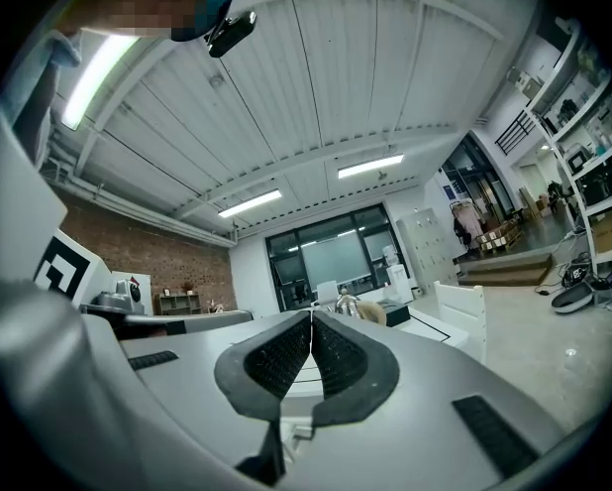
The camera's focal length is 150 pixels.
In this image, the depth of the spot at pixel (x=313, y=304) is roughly 9.3 feet.
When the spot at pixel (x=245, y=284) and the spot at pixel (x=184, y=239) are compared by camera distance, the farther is the spot at pixel (x=245, y=284).
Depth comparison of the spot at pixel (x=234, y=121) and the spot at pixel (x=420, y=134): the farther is the spot at pixel (x=420, y=134).
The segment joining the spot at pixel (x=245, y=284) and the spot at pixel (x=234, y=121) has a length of 12.3 feet.
